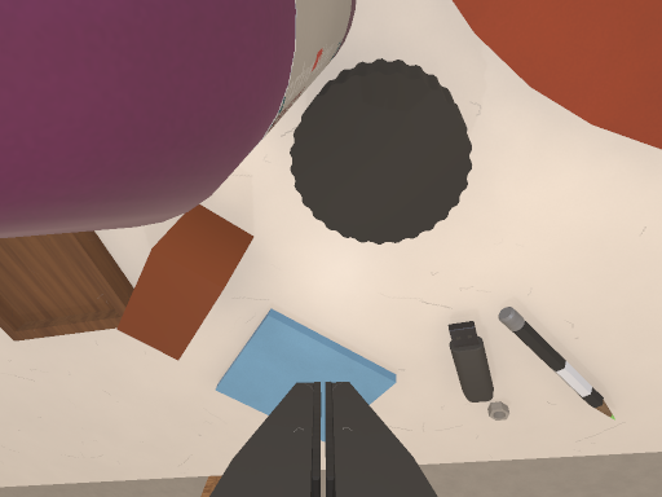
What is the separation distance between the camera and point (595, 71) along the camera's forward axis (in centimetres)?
11.6

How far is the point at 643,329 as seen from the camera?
0.596ft

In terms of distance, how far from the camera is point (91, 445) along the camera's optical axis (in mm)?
327

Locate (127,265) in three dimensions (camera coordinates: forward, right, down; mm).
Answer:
(208, -106, 9)

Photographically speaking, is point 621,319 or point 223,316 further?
point 223,316

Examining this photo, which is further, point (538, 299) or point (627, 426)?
point (627, 426)

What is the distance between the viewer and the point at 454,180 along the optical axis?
132 millimetres

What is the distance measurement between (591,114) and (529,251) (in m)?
0.063

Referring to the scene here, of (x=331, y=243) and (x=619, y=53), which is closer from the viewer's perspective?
(x=619, y=53)

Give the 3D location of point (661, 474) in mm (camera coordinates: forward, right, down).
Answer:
(1234, 1019, 696)

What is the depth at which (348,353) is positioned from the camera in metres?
0.215

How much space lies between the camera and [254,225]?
182 millimetres

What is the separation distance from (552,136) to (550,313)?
8.5 cm

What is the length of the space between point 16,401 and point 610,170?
40.4 cm

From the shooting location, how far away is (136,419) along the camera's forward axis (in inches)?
11.54

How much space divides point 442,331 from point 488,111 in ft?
0.355

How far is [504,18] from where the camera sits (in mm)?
112

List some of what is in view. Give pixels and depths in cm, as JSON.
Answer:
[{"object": "tray", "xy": [60, 285], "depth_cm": 21.9}, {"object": "cap", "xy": [382, 153], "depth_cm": 13.0}, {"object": "bottle", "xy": [144, 101], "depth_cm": 3.6}, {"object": "block", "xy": [184, 280], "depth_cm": 15.5}, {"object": "tile", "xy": [296, 360], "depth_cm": 22.1}, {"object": "nut", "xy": [498, 410], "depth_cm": 22.0}]
